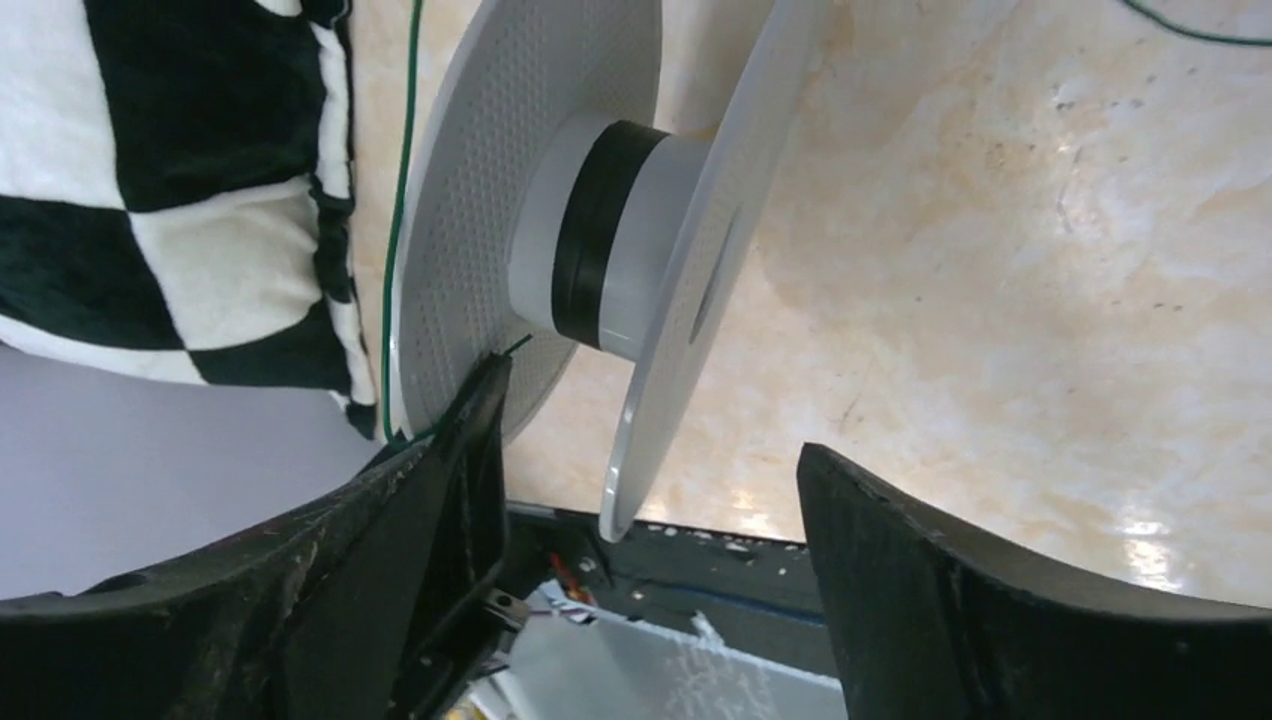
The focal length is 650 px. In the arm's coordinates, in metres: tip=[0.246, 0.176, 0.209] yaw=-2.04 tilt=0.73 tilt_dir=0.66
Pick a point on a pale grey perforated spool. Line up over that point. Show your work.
Pale grey perforated spool: at (558, 59)
Going straight down, the gripper lands at: (910, 219)
Error right in the image ≈ -0.069 m
Error up in the image ≈ 0.070 m
Image right, in the arm's axes = (cos(yaw), sin(yaw)) = (cos(-2.04), sin(-2.04)) = (-0.452, -0.892)
Image up, in the arm's axes = (-sin(yaw), cos(yaw)) = (0.892, -0.452)
Move = error right × image right + error up × image up = -0.069 × (-0.452, -0.892) + 0.070 × (0.892, -0.452) = (0.094, 0.030) m
Goal = tip + move = (0.246, 0.176) + (0.094, 0.030) = (0.340, 0.206) m
Distance to move = √(0.094² + 0.030²) = 0.099 m
Lined up already (within 0.02 m)? 0.099 ≥ 0.02, so no
